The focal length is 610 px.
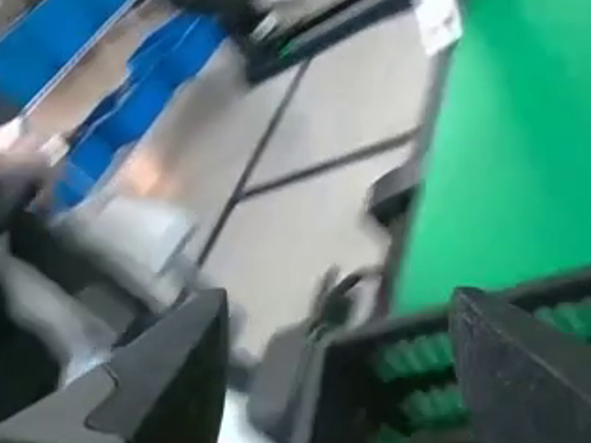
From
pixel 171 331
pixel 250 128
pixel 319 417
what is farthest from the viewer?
pixel 250 128

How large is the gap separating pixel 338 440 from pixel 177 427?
0.152 meters

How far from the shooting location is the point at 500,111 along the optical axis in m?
0.348

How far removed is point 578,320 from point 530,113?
167mm

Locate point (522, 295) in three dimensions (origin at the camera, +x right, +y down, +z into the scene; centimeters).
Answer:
(7.3, 2.4, 19.6)

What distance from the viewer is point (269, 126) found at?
8.578 feet

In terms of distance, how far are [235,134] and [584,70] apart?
254.9 centimetres

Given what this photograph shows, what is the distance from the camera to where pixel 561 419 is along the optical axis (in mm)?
71

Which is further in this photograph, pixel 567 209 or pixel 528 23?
pixel 528 23

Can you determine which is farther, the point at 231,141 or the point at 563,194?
the point at 231,141

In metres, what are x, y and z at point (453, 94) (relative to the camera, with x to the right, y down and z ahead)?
(0.100, -0.081, 0.387)

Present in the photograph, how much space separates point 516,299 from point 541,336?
121 mm

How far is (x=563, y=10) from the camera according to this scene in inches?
14.87

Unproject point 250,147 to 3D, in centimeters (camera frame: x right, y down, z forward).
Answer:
(-19.6, -32.0, 260.2)

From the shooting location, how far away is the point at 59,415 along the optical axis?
61 mm

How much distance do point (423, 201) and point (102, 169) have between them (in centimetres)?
273.7

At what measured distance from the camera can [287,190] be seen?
2.108 m

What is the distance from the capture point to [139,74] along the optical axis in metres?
3.101

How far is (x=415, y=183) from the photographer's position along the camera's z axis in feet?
1.132

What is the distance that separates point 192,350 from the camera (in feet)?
0.259

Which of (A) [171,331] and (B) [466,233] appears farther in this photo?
(B) [466,233]

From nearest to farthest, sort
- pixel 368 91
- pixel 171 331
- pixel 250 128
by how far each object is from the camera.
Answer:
pixel 171 331 → pixel 368 91 → pixel 250 128
